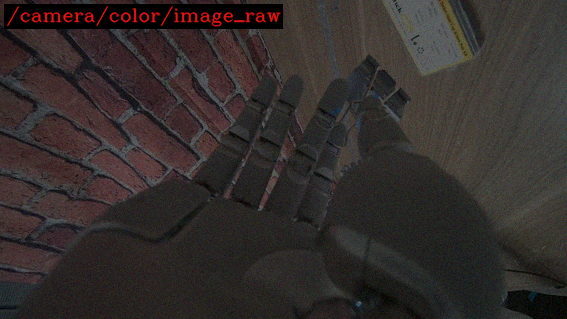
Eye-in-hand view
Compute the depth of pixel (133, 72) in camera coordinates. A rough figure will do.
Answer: About 386 millimetres.
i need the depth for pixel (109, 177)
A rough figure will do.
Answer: About 499 millimetres.
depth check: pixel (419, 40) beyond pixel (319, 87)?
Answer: No.
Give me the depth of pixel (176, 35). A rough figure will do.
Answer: About 415 millimetres.
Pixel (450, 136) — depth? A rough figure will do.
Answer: About 308 millimetres.
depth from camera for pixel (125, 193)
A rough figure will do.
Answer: About 539 millimetres.
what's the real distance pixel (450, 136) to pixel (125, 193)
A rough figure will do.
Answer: About 743 millimetres.
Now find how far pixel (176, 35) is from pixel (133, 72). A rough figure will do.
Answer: About 112 millimetres.
